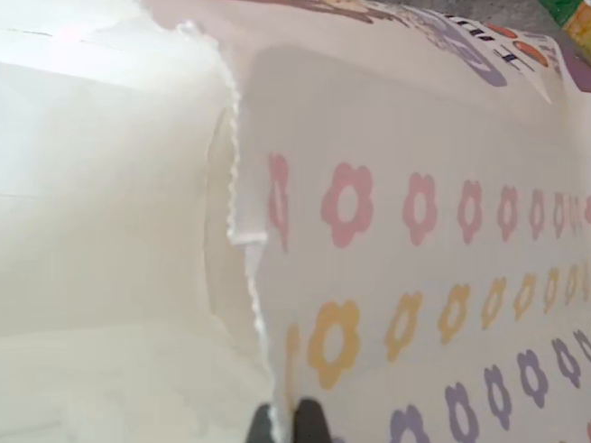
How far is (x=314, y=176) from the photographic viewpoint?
0.306 ft

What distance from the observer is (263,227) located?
0.085 m

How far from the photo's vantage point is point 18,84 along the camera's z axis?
0.200 meters

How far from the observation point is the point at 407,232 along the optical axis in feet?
0.367

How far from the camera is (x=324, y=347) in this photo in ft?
0.317

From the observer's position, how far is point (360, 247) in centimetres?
10.2

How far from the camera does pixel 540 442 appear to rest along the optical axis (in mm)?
143
